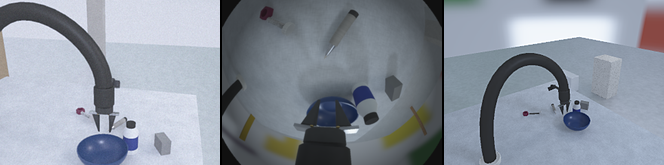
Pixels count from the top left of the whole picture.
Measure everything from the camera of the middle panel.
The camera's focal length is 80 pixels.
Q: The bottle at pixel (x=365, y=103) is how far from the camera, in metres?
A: roughly 0.135 m
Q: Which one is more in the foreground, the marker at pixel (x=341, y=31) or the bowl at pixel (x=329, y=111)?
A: the marker
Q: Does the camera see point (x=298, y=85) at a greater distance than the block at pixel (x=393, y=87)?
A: yes
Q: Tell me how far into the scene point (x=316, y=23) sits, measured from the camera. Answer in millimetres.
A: roughly 114 mm
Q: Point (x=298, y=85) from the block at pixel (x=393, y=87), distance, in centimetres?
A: roughly 25.2 cm
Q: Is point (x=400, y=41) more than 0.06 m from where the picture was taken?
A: yes
